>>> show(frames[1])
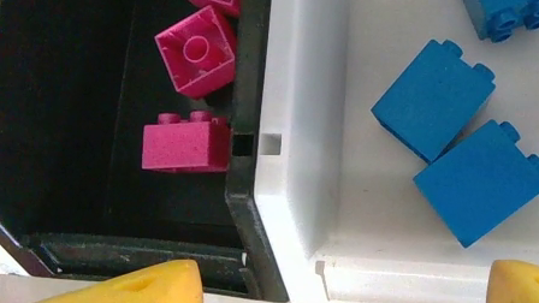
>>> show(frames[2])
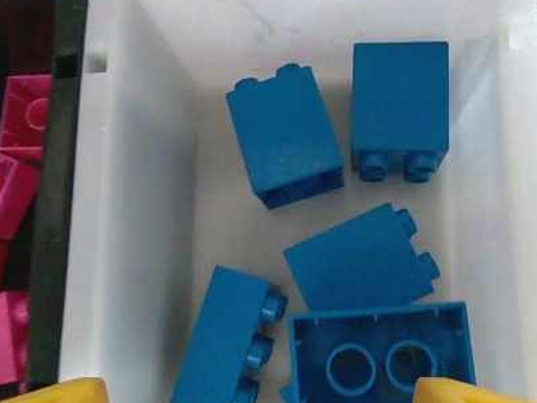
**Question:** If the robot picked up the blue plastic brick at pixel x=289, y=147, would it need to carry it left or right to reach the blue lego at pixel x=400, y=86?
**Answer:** Right

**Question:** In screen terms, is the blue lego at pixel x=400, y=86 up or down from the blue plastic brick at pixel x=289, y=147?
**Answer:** Up

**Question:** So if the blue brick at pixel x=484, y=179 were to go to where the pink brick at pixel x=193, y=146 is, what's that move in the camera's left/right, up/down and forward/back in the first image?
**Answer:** Left 11.6 centimetres, up 1.0 centimetres and forward 2.6 centimetres

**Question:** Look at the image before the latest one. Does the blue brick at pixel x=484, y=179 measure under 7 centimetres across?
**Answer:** Yes

